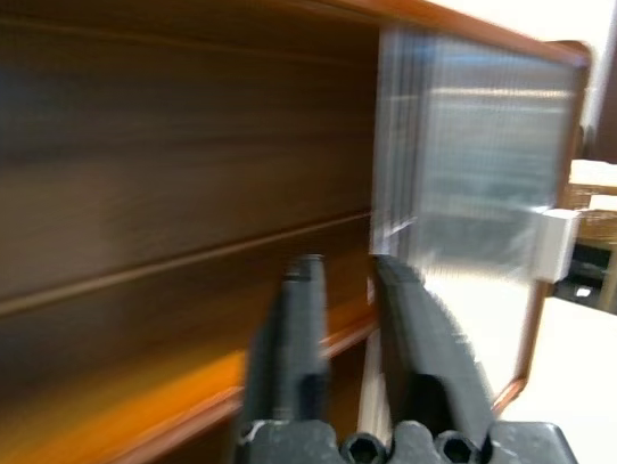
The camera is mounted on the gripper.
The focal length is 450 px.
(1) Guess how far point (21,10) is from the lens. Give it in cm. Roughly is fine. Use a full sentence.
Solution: From where the picture was taken, point (21,10) is about 11 centimetres away.
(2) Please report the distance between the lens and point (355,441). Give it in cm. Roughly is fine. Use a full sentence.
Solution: Point (355,441) sits 7 centimetres from the camera.
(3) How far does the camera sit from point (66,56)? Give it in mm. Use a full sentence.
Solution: Relative to the camera, point (66,56) sits at a depth of 178 millimetres.
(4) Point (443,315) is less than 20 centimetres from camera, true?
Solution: Yes.
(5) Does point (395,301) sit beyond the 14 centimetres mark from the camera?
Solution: No.
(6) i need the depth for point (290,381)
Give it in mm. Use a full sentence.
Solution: Relative to the camera, point (290,381) sits at a depth of 75 millimetres.
